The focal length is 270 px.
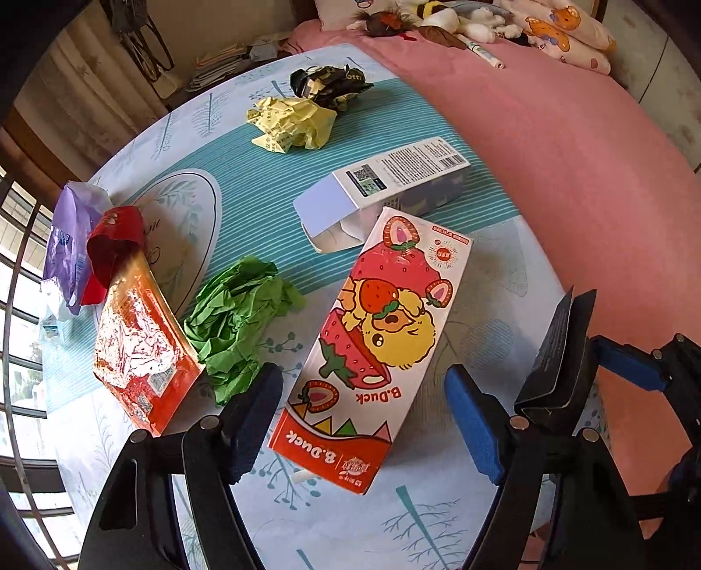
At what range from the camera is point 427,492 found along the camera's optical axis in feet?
0.406

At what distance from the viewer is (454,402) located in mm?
107

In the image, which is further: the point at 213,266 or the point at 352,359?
the point at 213,266

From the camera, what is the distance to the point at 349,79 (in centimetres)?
18.6

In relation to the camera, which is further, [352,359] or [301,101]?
[301,101]

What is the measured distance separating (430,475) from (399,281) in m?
0.111

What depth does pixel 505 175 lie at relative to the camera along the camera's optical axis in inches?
13.67

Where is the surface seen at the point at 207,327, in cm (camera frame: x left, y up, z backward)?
(8.4, -1.6, -13.0)

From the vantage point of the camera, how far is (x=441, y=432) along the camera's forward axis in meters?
0.134

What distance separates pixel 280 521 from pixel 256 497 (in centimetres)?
2.2

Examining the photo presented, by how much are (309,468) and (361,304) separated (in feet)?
0.258

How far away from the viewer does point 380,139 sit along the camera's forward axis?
207 millimetres

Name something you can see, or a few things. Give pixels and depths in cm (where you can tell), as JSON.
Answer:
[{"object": "pillow", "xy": [345, 11]}, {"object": "white box", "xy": [394, 174], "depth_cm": 14.8}]

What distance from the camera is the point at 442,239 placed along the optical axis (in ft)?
0.423

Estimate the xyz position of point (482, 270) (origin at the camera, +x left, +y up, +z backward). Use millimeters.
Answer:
(-78, 18, -162)

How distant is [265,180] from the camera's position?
0.203m

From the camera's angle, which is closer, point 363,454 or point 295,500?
point 363,454

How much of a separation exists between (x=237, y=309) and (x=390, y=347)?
0.082 metres
